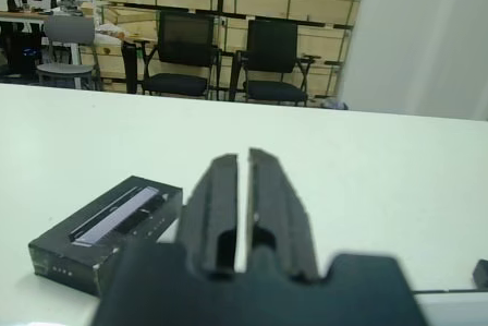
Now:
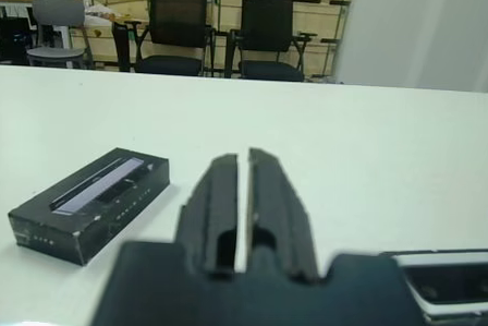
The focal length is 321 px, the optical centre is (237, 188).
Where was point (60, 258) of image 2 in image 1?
[78, 290]
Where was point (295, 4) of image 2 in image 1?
[300, 28]
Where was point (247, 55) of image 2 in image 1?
[252, 75]
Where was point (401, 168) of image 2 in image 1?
[408, 199]
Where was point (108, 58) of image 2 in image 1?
[116, 75]
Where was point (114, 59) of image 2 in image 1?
[122, 76]
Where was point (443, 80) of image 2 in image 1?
[445, 103]
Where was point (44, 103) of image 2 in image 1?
[57, 124]
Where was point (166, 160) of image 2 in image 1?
[180, 190]
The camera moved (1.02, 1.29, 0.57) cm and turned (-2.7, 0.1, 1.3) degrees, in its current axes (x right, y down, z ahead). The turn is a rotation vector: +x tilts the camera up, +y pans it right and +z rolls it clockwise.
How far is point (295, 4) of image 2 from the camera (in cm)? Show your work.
Same point in image 1: (300, 28)
Lens distortion: small
Corrected for the turn = (300, 28) rotated by (2.7, -0.1, -1.3) degrees = (297, 7)
Disparity in y = 7 - 4 = 3 px, too small to triangulate
Depth by eye: about 202.7 cm
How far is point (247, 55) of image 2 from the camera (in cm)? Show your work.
Same point in image 1: (252, 75)
Lens distortion: small
Corrected for the turn = (252, 75) rotated by (2.7, -0.1, -1.3) degrees = (249, 57)
Disparity in x = 249 - 247 = 2 px, too small to triangulate
Depth by eye: about 209.8 cm
